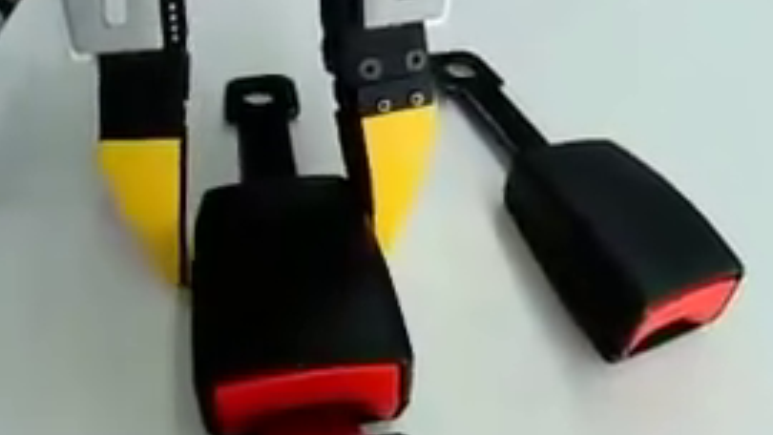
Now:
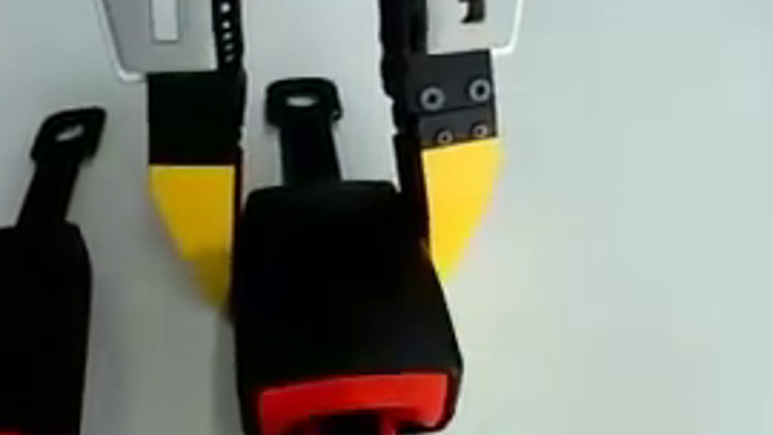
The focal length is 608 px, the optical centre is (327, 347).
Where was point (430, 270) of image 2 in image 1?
moved
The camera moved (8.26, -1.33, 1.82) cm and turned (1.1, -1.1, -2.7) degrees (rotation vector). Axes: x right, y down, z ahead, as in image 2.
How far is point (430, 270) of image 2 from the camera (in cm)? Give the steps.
In image 1: it moved, so can't triangulate
Depth ≈ 15.0 cm
